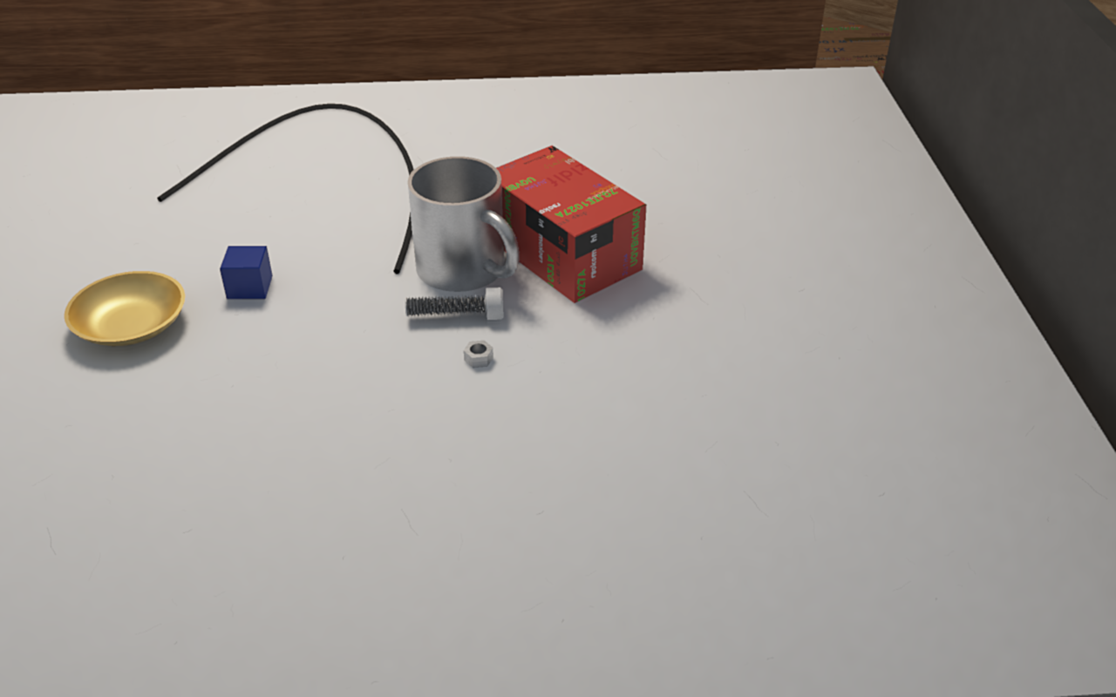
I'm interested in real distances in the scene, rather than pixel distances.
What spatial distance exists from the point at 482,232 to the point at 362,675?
0.377 metres

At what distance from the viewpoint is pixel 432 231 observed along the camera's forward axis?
896 millimetres

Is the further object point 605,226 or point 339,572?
point 605,226

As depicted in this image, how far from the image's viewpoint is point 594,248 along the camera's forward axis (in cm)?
89.7

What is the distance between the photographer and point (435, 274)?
923 millimetres

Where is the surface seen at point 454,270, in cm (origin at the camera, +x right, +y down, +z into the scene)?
(-8.2, -6.2, 91.6)

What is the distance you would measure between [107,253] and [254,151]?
0.192m

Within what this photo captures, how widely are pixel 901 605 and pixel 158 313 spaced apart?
59.0 cm

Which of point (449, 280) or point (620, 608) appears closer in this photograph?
point (620, 608)

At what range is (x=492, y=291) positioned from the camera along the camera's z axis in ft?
2.915

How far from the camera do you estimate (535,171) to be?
94.8 centimetres

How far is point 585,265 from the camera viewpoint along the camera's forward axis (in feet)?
2.954

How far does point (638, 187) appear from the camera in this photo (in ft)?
3.449

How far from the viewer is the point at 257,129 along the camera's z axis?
3.685ft

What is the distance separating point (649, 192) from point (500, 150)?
0.157 metres

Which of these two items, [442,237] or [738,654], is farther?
[442,237]

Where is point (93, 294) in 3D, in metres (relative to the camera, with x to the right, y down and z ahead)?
(-0.365, -0.042, 0.903)

